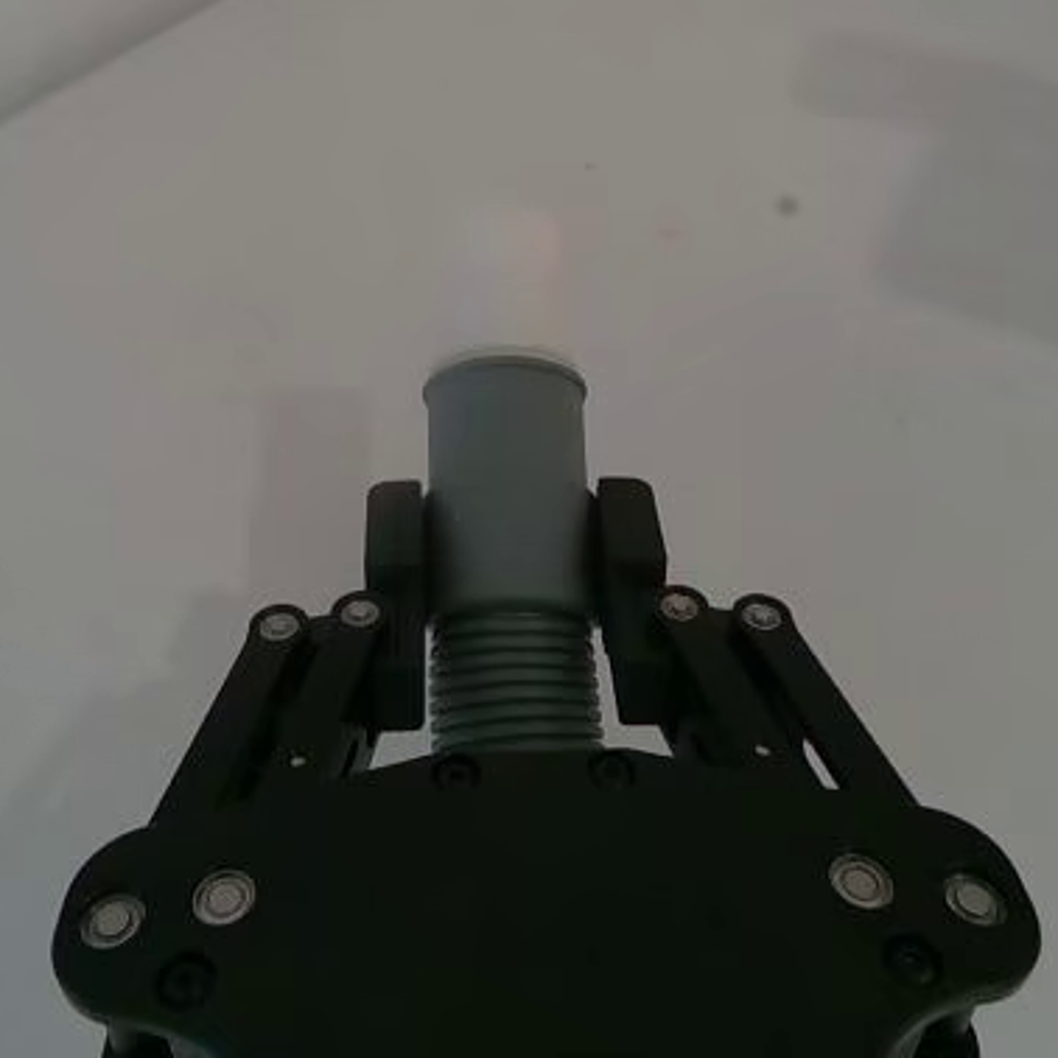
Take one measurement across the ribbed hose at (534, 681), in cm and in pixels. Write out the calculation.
True size ≈ 2.2 cm
Edges: (432, 681), (594, 681)
Size in pixels = 594 − 432 = 162 px
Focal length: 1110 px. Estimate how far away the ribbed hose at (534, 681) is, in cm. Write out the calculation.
Distance from the camera = focal length × true size / size in pixels = 1110 × 2.2 / 162 = 15.1 cm
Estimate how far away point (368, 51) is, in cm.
31.0
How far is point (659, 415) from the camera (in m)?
0.25
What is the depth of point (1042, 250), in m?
0.27
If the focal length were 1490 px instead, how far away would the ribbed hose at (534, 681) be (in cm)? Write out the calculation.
Distance from the camera = focal length × true size / size in pixels = 1490 × 2.2 / 162 = 20.2 cm
